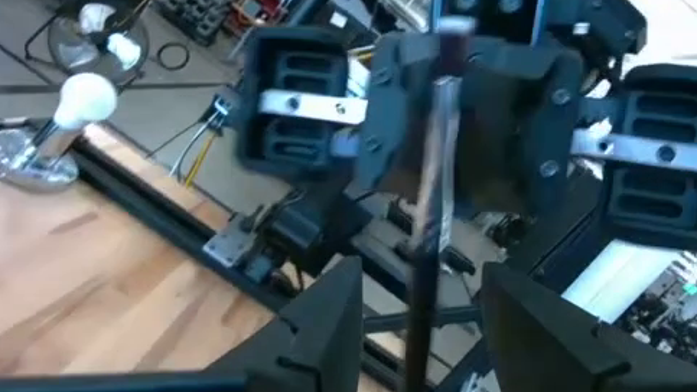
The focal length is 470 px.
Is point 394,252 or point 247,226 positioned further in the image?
point 394,252

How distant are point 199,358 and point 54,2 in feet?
14.541

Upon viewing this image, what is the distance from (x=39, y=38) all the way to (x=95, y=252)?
3.254m

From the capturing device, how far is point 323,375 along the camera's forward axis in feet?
0.209

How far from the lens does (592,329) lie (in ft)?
0.226

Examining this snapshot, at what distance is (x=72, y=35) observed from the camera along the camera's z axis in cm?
302.0

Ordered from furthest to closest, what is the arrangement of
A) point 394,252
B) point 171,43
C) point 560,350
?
point 171,43 > point 394,252 > point 560,350

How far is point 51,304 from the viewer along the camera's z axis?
474mm

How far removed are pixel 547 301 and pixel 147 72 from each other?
175.45 inches

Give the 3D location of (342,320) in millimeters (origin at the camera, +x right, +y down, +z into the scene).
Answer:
(-1, 20, 75)

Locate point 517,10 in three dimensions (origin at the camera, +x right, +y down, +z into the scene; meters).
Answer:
(0.070, -0.076, 0.187)

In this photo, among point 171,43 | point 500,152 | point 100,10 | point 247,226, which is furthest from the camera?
point 171,43

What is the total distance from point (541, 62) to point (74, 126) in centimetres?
60.7

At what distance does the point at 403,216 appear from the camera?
4.549ft

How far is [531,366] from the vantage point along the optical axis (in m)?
0.077

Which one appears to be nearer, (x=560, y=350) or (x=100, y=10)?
(x=560, y=350)

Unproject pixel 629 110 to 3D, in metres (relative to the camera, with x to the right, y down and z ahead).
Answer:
(0.104, -0.032, 0.164)

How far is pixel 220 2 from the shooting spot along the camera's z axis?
504.6 cm

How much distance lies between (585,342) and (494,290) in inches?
1.08

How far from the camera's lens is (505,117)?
0.488 ft

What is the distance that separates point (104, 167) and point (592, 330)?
76.0cm

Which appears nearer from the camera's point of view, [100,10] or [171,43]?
[100,10]

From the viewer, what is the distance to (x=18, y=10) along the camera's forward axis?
11.385 feet
